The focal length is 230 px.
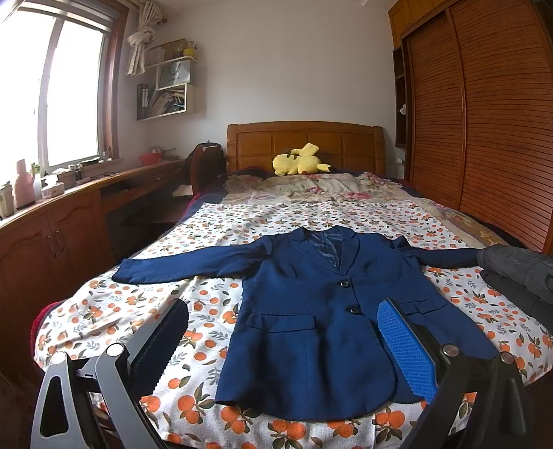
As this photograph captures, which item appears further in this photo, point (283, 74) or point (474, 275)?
point (283, 74)

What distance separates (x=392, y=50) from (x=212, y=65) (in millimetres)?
1855

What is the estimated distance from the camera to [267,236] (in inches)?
31.29

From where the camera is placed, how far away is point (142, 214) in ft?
4.68

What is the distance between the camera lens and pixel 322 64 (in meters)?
1.84

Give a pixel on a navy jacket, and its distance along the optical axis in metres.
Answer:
(314,321), 0.415 metres

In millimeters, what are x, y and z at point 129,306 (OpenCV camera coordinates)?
(-356, 191, 454)

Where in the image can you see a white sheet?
(214, 230)

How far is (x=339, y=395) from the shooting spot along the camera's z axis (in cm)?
24.8

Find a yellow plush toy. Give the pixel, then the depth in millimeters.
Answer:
[299,160], 1885 millimeters

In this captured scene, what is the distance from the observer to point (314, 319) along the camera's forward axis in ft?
1.39

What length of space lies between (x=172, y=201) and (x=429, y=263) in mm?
1655

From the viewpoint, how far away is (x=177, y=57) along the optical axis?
168.8 cm

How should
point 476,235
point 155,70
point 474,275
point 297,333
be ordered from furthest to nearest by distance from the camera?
point 155,70 > point 476,235 > point 474,275 > point 297,333

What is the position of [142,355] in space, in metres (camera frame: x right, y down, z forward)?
(-0.050, 0.047, 0.064)

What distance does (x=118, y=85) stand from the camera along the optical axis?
1411 millimetres

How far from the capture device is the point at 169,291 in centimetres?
51.0

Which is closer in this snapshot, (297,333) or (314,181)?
(297,333)

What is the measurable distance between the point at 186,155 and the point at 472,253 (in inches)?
93.96

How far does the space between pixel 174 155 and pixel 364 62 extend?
84.57 inches
